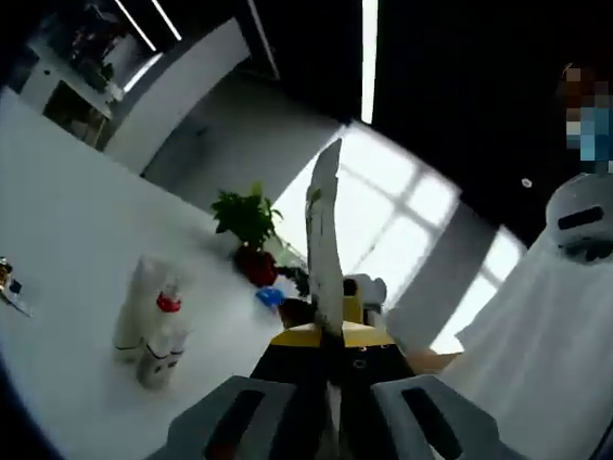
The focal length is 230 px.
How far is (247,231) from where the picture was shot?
3.318 feet

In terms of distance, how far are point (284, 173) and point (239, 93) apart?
5.433 ft

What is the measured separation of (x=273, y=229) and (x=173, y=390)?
0.918 m

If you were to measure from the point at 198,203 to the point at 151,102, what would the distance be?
4.649ft

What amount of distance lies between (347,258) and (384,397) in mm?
2370

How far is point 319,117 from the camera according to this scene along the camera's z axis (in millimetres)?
2747

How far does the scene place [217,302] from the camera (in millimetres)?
629

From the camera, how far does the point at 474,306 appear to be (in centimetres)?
189.7

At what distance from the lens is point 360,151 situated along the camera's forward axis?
2604 mm

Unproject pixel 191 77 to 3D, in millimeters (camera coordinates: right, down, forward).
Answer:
(-1388, -1749, 1994)

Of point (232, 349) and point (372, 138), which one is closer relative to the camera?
point (232, 349)

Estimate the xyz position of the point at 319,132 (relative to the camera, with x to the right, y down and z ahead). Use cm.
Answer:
(15.0, -121.7, 270.2)

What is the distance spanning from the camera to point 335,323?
94mm

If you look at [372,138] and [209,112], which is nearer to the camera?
[372,138]

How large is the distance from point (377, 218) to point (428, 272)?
0.807 meters

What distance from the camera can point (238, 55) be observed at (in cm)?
221.8

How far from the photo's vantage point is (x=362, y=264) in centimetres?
232.4

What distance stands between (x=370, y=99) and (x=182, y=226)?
2.160 metres

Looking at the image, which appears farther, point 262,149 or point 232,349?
point 262,149

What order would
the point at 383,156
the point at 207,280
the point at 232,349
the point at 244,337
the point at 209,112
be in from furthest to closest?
the point at 209,112, the point at 383,156, the point at 207,280, the point at 244,337, the point at 232,349

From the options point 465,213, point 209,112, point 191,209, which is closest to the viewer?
point 191,209

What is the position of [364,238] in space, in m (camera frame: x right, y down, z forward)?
(0.609, 0.088, 2.383)

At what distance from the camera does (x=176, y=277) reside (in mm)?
272
